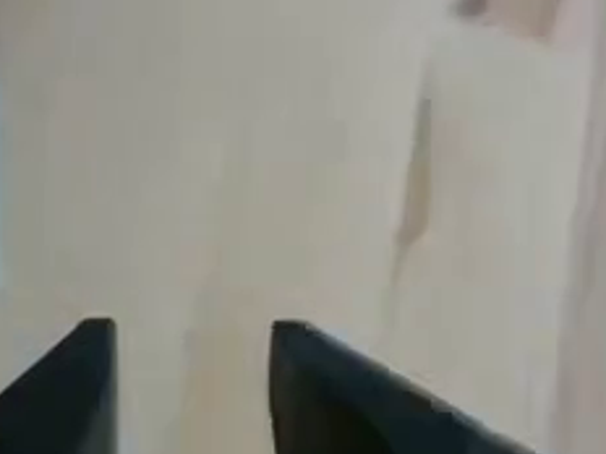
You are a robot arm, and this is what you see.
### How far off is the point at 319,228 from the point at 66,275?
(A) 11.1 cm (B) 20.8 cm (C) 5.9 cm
(C) 5.9 cm

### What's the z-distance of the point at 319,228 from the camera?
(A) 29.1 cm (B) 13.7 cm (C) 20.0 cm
(C) 20.0 cm

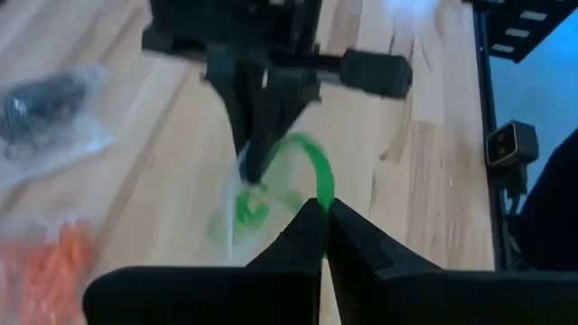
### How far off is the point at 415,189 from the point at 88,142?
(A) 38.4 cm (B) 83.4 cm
(A) 38.4 cm

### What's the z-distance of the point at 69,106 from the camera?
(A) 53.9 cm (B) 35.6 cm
(B) 35.6 cm

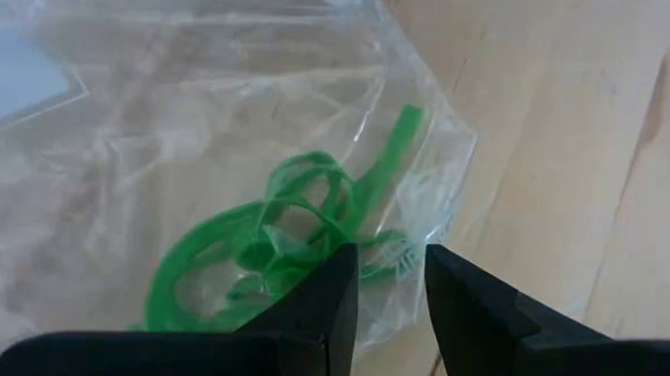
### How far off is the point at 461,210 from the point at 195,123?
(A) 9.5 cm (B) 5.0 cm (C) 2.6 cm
(A) 9.5 cm

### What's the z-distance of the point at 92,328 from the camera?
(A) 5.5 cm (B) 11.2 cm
(B) 11.2 cm

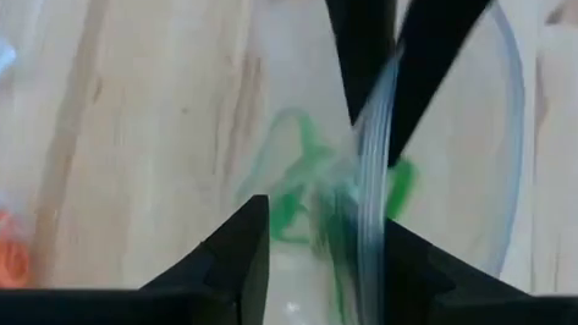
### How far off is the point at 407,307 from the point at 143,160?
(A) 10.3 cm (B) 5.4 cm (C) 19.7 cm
(C) 19.7 cm

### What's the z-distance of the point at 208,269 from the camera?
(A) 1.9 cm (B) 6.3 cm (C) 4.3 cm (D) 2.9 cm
(B) 6.3 cm

